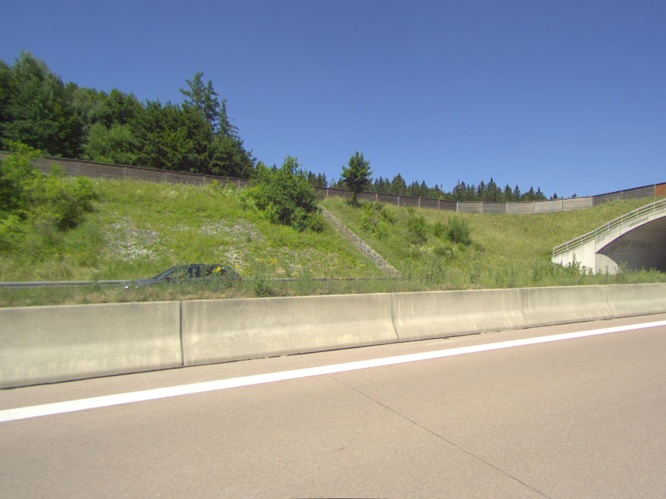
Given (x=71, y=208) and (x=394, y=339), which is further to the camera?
(x=71, y=208)

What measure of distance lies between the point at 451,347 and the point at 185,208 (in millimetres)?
34913

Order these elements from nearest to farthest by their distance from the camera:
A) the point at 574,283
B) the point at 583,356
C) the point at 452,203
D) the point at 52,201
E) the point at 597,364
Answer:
the point at 597,364 < the point at 583,356 < the point at 574,283 < the point at 52,201 < the point at 452,203

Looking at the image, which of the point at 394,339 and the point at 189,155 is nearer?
the point at 394,339

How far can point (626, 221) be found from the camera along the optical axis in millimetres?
49864

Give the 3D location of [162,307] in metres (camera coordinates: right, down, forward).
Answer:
(-2.22, 0.73, 5.41)

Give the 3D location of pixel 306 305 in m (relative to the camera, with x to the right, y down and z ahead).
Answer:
(-0.40, 0.84, 6.35)

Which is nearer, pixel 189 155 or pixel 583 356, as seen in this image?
pixel 583 356

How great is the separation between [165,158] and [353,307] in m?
53.9

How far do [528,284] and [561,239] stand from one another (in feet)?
165

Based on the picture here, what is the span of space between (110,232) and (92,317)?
93.5 feet

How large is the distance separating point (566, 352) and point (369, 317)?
10.3ft

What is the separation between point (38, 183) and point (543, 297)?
104ft

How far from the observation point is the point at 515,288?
352 inches

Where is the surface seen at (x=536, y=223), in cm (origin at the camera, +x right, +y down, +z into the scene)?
(3002, -375, 5989)

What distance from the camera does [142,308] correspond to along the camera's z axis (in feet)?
17.3

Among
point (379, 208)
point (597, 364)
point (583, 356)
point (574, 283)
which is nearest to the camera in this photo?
point (597, 364)

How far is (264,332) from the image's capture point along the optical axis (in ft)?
19.7

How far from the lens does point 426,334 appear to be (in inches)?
288

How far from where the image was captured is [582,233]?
51.7m

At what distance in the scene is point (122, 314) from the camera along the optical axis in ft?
17.0

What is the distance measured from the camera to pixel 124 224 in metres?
31.9

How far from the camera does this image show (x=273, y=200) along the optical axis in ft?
135
